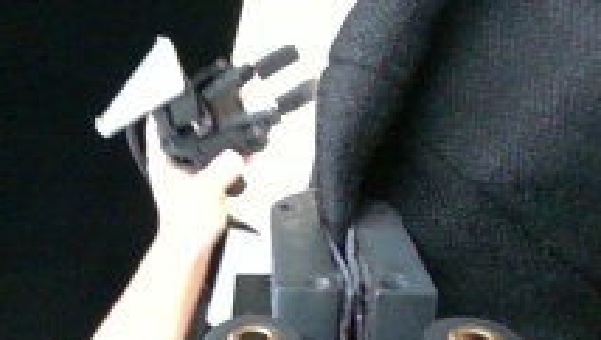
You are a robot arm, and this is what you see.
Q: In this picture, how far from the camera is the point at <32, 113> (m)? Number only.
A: 1.21
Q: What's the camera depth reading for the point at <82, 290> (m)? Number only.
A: 1.38
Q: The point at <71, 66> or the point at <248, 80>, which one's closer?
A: point at <248, 80>
